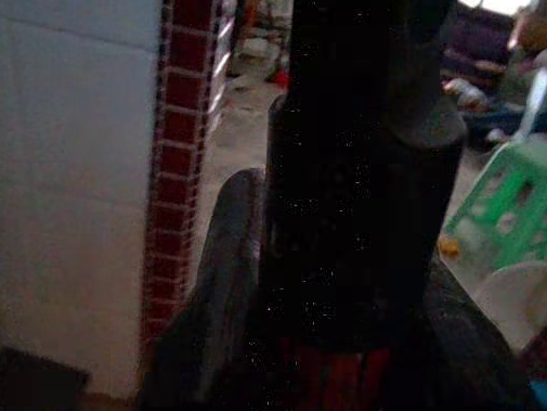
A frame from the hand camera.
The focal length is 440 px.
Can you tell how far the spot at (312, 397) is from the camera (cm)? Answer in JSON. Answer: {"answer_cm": 6.7}
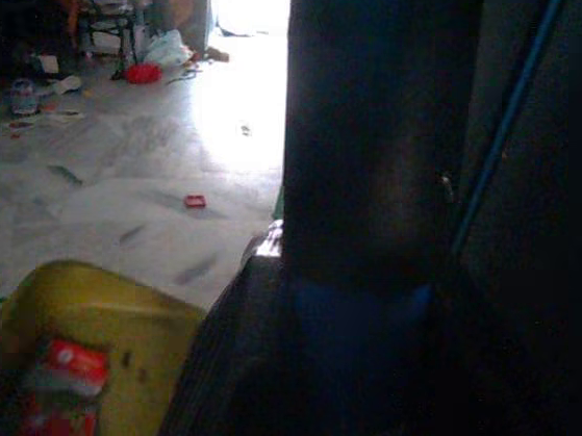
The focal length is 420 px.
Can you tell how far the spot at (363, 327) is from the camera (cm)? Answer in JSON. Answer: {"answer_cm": 6.6}
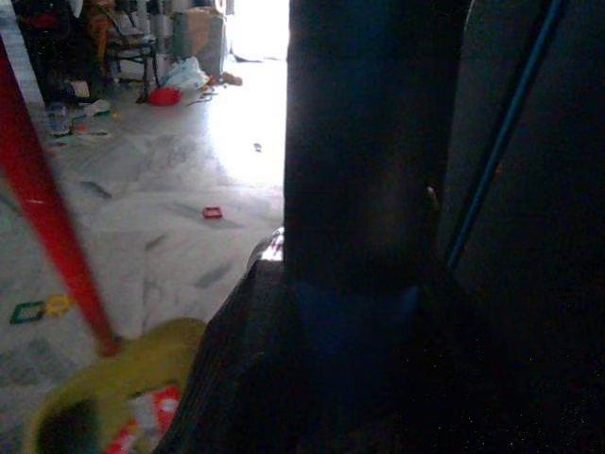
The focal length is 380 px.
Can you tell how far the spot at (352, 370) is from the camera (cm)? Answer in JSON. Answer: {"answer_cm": 6.9}
